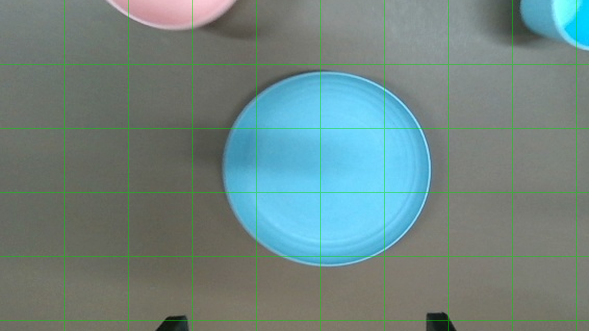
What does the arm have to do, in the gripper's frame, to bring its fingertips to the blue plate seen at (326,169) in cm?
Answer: right 0.4 / up 3.4 / forward 25.1
